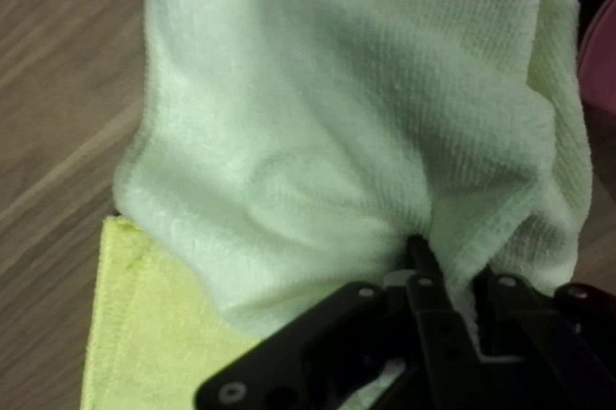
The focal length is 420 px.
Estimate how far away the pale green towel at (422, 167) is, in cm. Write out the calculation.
True size ≈ 18.3 cm
Endpoints: (118, 167), (591, 167)
Size in the image = 591 − 118 = 473 px
Distance from the camera = focal length × true size ÷ size in the image = 420 × 18.3 ÷ 473 = 16.2 cm
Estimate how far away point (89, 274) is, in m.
0.189
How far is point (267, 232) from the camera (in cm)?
16.3
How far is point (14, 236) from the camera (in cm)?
18.6
